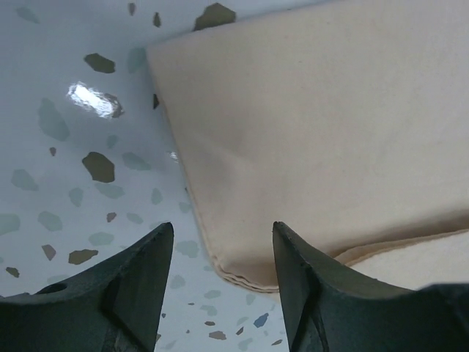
Input: How far would my fingertips travel in a straight line to get to the fabric at x=318, y=116? Answer in centimeters. A rough figure will do. Just the number.
Output: 9
